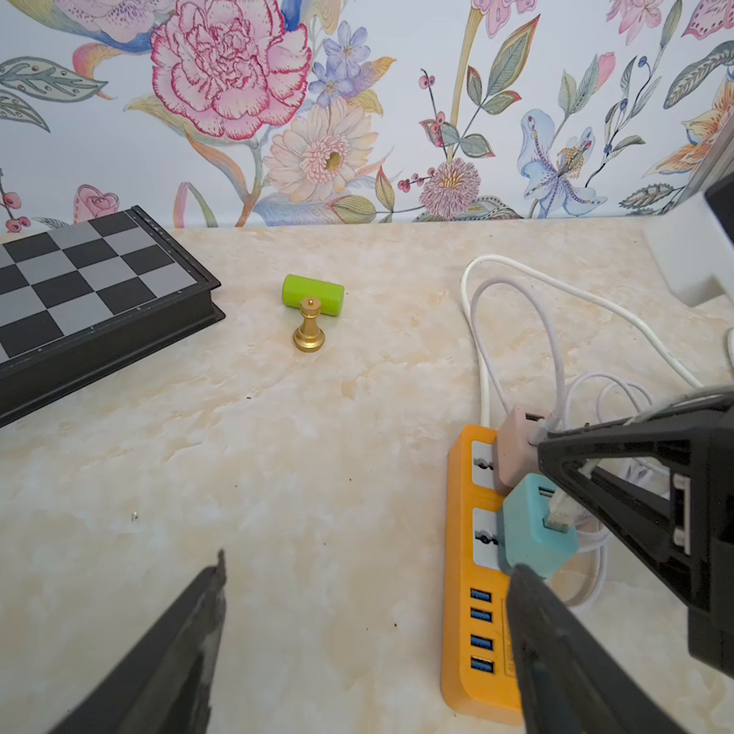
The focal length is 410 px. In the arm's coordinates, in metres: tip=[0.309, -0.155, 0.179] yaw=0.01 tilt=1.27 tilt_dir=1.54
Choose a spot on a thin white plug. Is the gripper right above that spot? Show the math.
Thin white plug: at (555, 515)
Going straight down, the gripper lands at: (322, 710)
Gap right in the image ~ 0.107 m
Gap up in the image ~ 0.064 m
Image right, in the arm's axes = (cos(yaw), sin(yaw)) = (cos(0.01), sin(0.01)) = (1.000, 0.010)
Image up, in the arm's axes = (-sin(yaw), cos(yaw)) = (-0.010, 1.000)
Move = gap right * image right + gap up * image up = 0.107 * (1.000, 0.010) + 0.064 * (-0.010, 1.000) = (0.106, 0.065) m
New position = tip + move = (0.309, -0.155) + (0.106, 0.065) = (0.415, -0.090) m
Distance to move = sqrt(0.106**2 + 0.065**2) = 0.124 m
Lined up (within 0.02 m)? 0.124 >= 0.02, so no
